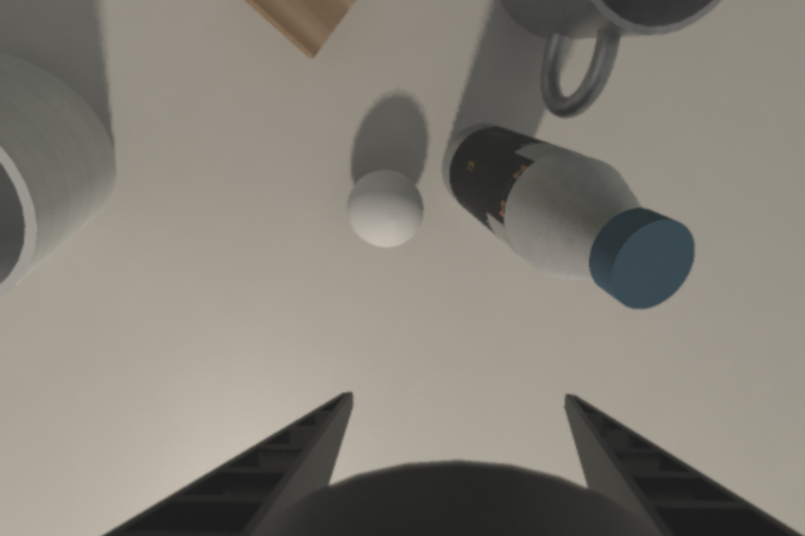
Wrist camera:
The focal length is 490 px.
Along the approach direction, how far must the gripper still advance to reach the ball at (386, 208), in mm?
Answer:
114mm.
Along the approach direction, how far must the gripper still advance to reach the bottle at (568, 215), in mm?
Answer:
43mm.
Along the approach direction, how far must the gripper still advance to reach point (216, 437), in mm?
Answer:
142mm.
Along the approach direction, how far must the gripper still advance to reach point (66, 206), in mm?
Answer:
51mm.
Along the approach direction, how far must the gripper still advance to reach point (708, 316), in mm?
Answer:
251mm.
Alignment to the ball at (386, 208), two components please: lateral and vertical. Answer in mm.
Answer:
36mm to the left, then 43mm up.
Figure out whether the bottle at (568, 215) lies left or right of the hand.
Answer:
Right.
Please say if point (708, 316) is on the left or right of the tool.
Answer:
Right.
